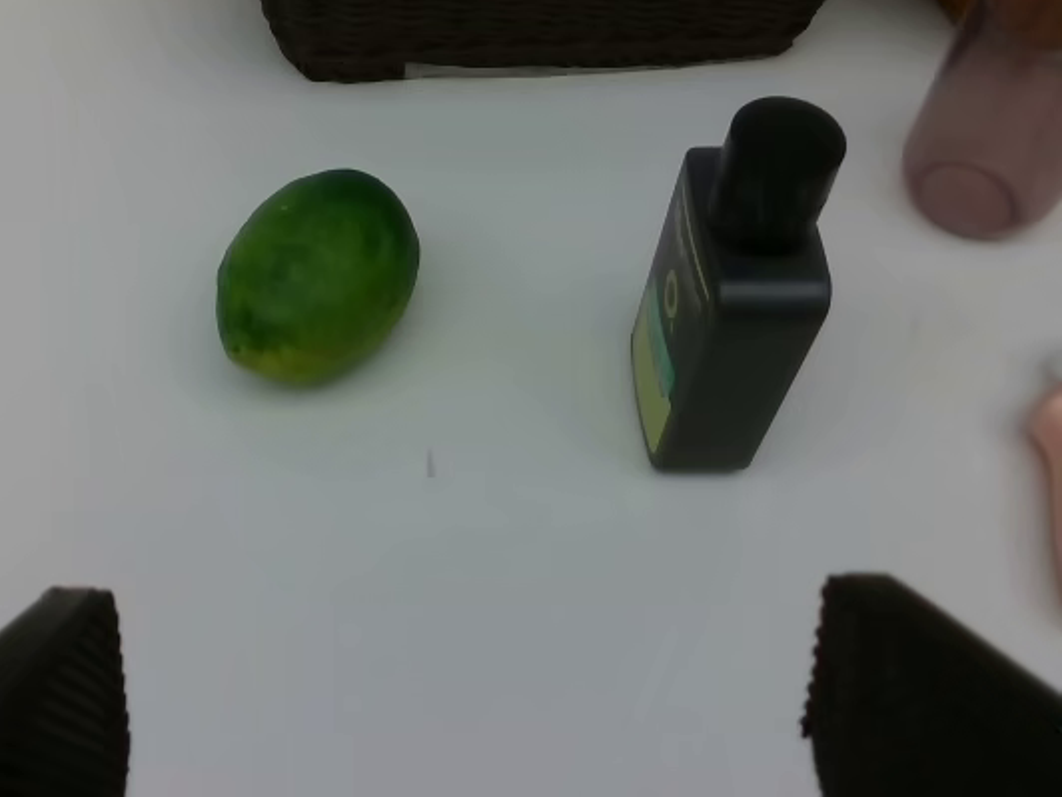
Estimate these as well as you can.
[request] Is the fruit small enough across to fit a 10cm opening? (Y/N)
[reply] Y
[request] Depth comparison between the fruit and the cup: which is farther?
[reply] cup
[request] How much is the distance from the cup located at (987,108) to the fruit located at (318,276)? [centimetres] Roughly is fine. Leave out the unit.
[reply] 26
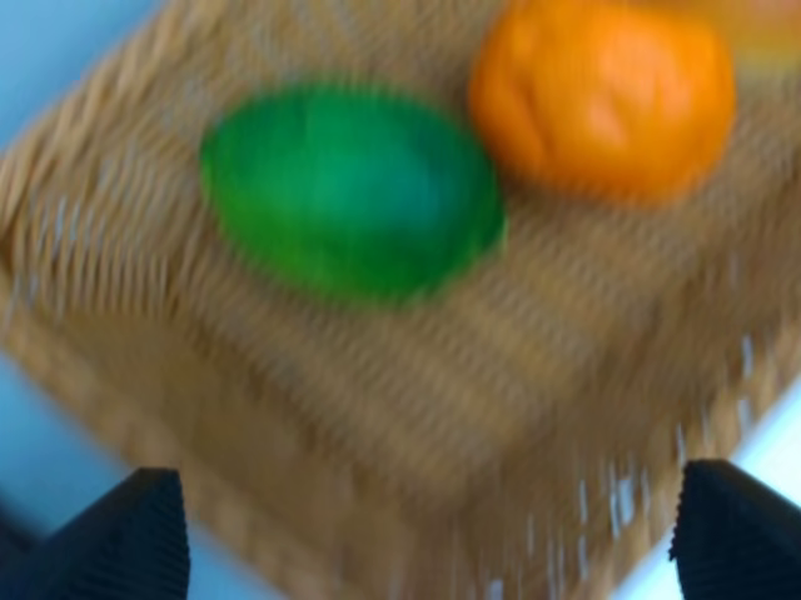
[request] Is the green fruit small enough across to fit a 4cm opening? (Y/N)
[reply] N
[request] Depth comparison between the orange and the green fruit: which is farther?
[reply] green fruit
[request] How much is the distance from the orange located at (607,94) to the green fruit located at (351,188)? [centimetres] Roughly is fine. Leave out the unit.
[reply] 7
